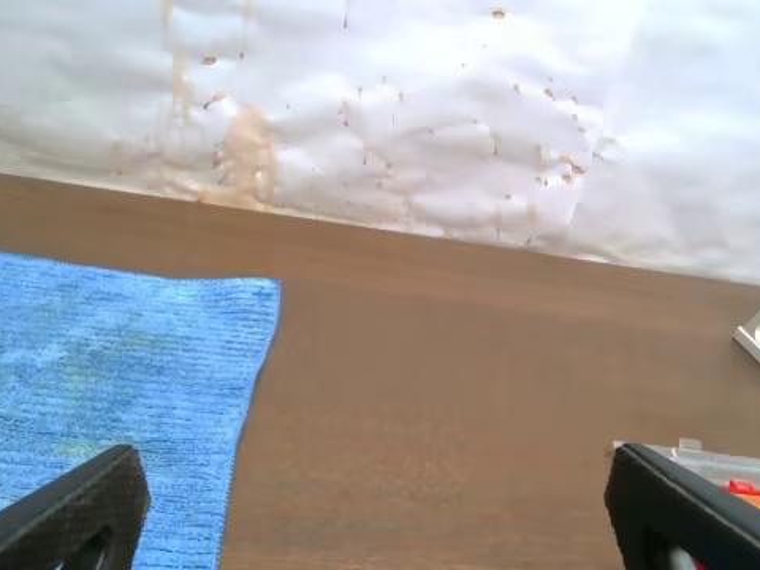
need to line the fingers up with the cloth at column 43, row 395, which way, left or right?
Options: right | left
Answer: left
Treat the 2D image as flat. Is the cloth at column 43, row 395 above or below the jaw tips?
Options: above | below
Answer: above
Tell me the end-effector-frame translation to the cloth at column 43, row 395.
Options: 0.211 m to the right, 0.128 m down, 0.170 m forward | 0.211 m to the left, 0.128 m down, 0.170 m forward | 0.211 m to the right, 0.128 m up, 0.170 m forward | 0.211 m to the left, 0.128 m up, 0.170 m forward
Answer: 0.211 m to the left, 0.128 m down, 0.170 m forward
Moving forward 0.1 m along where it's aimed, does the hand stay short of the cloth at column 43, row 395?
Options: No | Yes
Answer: Yes
